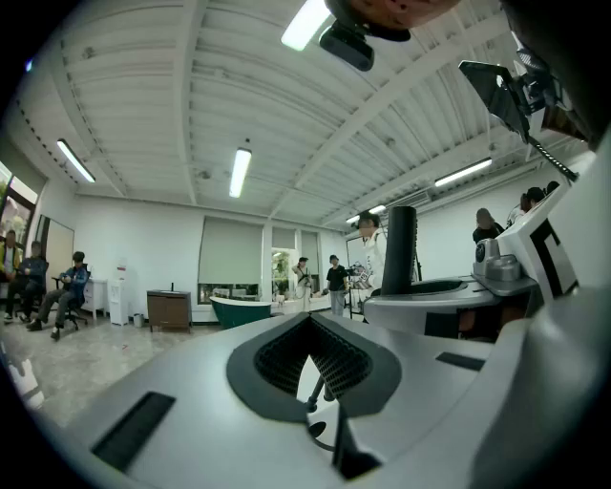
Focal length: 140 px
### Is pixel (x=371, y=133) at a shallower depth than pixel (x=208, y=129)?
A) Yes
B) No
B

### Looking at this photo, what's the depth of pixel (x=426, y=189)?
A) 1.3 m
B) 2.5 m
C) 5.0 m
B

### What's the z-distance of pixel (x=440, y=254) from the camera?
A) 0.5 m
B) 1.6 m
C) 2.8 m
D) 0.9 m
C

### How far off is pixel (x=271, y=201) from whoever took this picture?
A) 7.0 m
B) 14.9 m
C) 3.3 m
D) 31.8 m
C

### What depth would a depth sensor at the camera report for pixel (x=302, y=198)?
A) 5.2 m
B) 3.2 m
B

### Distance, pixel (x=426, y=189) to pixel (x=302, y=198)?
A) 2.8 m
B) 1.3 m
A

